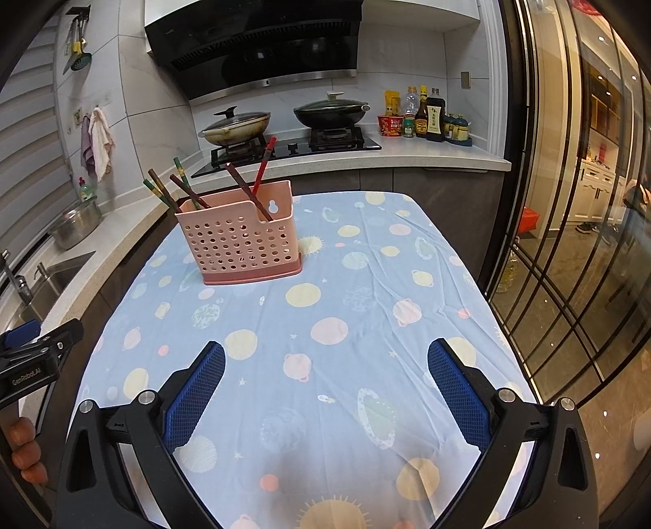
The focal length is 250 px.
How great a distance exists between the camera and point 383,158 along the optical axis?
768 mm

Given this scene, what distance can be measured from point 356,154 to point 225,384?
79.2cm

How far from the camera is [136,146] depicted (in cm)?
66.3

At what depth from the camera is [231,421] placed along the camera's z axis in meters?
0.23

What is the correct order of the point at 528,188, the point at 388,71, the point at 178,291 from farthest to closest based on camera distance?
the point at 388,71 → the point at 528,188 → the point at 178,291

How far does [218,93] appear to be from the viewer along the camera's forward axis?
97.0cm

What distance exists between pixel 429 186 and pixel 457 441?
33.62 inches

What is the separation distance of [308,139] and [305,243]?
2.841 feet

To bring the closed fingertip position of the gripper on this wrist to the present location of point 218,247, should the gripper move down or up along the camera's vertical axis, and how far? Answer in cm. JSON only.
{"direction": "up", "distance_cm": 7.8}

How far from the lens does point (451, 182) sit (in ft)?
2.72

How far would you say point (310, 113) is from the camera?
0.86 m

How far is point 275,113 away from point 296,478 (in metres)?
1.43

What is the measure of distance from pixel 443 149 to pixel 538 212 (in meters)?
0.86

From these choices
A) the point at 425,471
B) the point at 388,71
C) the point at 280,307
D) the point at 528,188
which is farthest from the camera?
the point at 388,71

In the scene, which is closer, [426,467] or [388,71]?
[426,467]

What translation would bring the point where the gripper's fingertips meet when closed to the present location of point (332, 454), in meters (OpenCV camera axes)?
(0.004, 0.142, 0.073)

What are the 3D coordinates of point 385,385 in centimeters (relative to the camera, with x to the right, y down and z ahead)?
(6.5, 12.6, 25.9)

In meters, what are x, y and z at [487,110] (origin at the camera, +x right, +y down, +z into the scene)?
(0.702, -0.715, 0.764)

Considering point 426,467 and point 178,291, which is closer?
point 426,467

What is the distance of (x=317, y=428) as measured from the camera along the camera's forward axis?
0.743ft

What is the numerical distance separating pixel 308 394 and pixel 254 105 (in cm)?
136.9

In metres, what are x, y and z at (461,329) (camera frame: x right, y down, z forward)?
(0.182, 0.076, 0.303)

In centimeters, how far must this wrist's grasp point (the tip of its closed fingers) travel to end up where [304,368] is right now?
17.7

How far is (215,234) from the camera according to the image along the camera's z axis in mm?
359

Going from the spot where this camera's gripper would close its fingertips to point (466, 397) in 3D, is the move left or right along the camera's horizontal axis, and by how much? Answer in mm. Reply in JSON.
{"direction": "right", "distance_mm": 49}

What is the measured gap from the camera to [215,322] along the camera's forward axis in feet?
1.15
